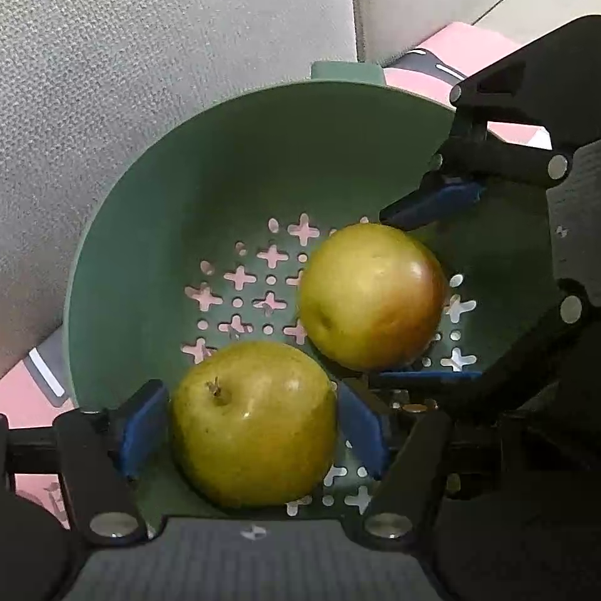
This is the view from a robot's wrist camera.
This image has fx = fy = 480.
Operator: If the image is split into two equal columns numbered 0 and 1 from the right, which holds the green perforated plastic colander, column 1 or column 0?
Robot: column 1
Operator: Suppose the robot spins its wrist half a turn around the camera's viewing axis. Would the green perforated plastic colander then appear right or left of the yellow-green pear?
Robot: right
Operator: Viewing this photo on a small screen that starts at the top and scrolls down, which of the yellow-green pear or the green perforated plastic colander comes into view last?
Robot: the yellow-green pear
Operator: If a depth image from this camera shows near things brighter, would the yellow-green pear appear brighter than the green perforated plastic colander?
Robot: yes
